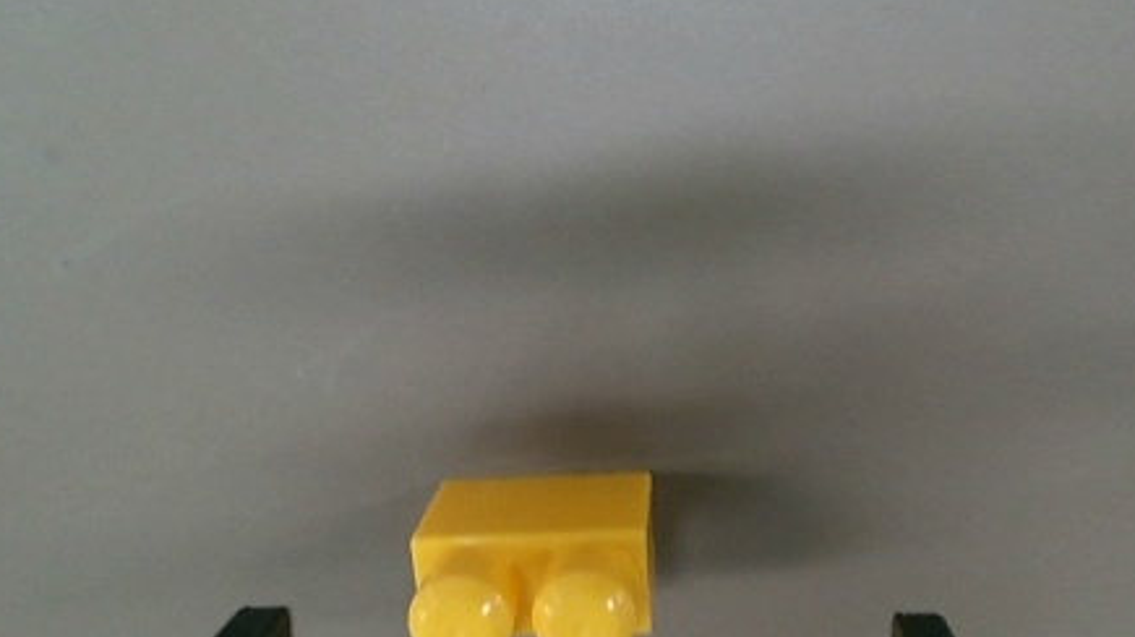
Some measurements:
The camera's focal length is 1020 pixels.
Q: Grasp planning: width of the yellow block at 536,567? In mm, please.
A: Somewhere near 62 millimetres.
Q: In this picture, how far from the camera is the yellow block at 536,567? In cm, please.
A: Approximately 26.1 centimetres.
